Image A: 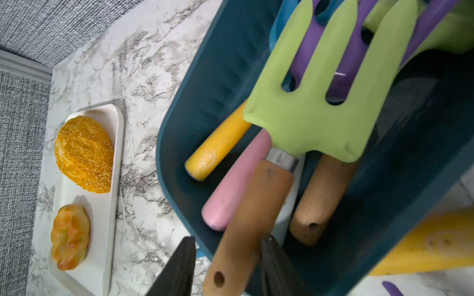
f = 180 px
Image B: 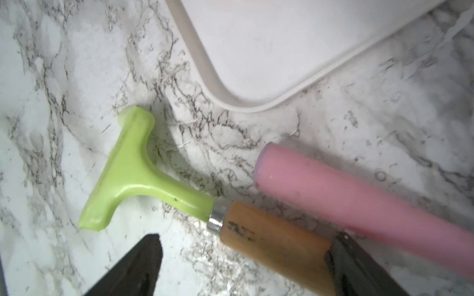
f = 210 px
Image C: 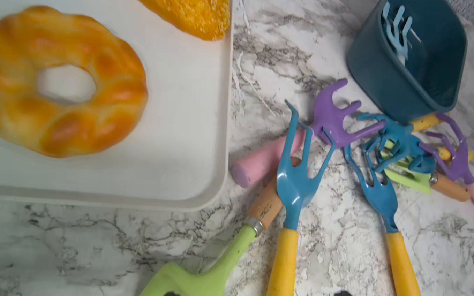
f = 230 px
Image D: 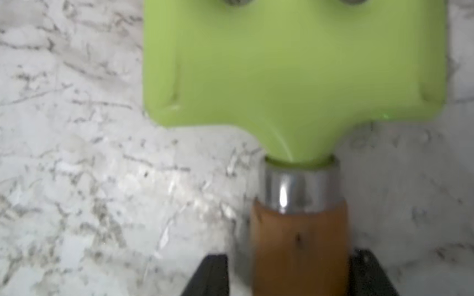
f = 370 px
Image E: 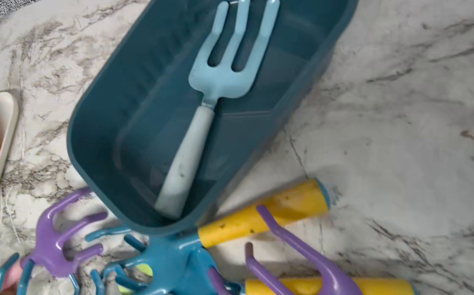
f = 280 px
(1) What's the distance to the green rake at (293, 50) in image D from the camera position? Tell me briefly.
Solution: Estimated at 8.2 cm.
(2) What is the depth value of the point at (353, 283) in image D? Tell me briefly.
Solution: Roughly 9.2 cm.
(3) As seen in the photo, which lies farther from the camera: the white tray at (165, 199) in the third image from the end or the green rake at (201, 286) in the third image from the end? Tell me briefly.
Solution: I think the white tray.
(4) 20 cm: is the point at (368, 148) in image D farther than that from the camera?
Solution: Nope.
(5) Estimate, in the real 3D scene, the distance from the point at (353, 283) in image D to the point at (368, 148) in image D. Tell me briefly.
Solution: Roughly 3.0 cm in a straight line.
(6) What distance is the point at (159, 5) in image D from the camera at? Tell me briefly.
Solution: It's roughly 8.8 cm from the lens.
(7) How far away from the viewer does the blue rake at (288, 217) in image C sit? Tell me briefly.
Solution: 20.4 cm from the camera.
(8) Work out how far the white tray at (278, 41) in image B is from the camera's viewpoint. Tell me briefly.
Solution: 12.8 cm from the camera.
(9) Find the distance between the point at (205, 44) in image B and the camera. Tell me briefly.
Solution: It's about 14.3 cm away.
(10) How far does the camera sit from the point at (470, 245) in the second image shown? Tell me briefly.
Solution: Close to 9.0 cm.
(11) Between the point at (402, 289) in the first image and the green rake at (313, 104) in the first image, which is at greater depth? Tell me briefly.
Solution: the point at (402, 289) in the first image
